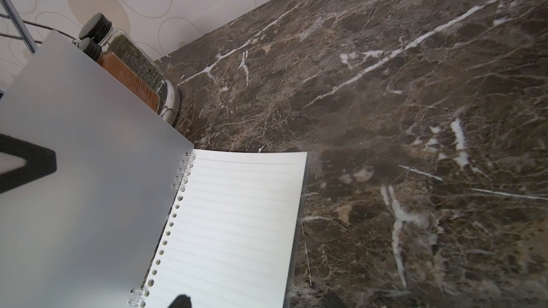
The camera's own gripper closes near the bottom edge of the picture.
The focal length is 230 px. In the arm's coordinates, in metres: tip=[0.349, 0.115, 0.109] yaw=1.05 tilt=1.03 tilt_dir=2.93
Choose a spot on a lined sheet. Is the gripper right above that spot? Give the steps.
Lined sheet: at (222, 259)
Where the gripper would land: (313, 305)
Gap right in the picture ≈ -0.085 m
Gap up in the picture ≈ 0.036 m
Picture right, in the arm's axes = (cos(yaw), sin(yaw)) = (cos(1.05), sin(1.05)) = (0.498, 0.867)
Picture up, in the arm's axes = (-sin(yaw), cos(yaw)) = (-0.867, 0.498)
Move = gap right × picture right + gap up × picture up = -0.085 × (0.498, 0.867) + 0.036 × (-0.867, 0.498) = (-0.074, -0.056) m
Goal = tip + move = (0.349, 0.115) + (-0.074, -0.056) = (0.275, 0.059) m
Distance to move = √((-0.074)² + (-0.056)²) = 0.093 m
Lined up (within 0.02 m)? 0.093 ≥ 0.02, so no
